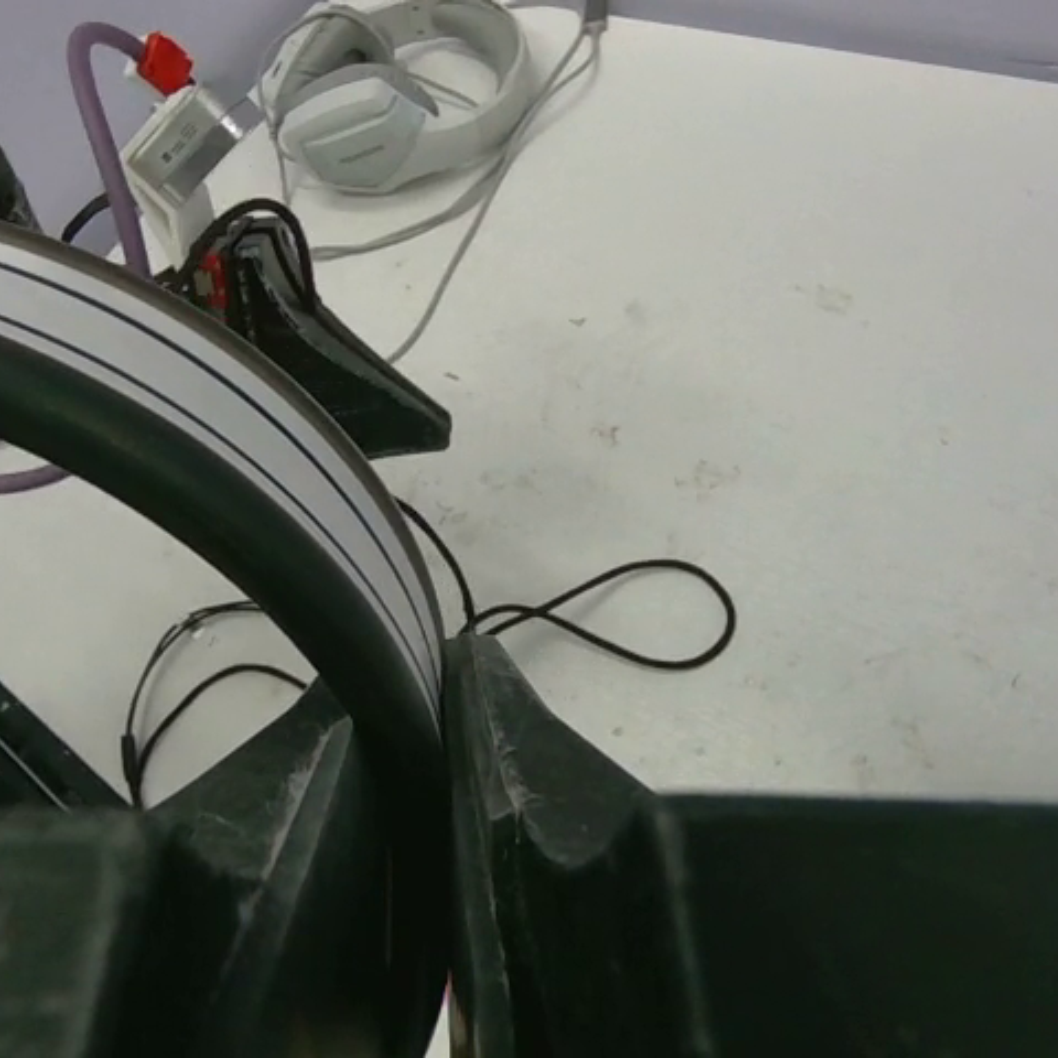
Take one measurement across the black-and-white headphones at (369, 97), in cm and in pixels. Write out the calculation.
Actual size ≈ 21.0 cm
Edge pixels: (263, 104), (527, 88)
Size in pixels = sqrt((527 - 263)^2 + (104 - 88)^2) = 264 px
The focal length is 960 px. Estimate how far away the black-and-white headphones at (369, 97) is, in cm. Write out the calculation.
Depth = focal length * actual size / size in pixels = 960 * 21.0 / 264 = 76.4 cm
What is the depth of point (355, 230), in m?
0.739
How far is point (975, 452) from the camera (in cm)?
51.6
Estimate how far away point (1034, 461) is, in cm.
50.3
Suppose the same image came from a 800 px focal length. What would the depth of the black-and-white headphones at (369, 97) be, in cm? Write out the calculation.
Depth = focal length * actual size / size in pixels = 800 * 21.0 / 264 = 63.6 cm
